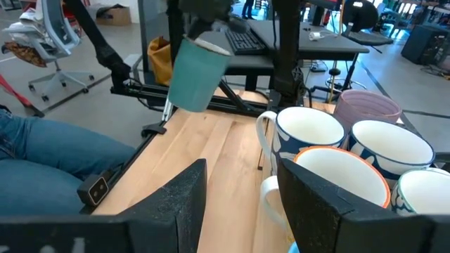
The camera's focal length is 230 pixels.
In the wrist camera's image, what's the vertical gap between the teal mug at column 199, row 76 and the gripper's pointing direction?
0.4 cm up
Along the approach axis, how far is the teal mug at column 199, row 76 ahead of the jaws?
approx. 30.6 cm
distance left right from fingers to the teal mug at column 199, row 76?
5.2 cm to the left
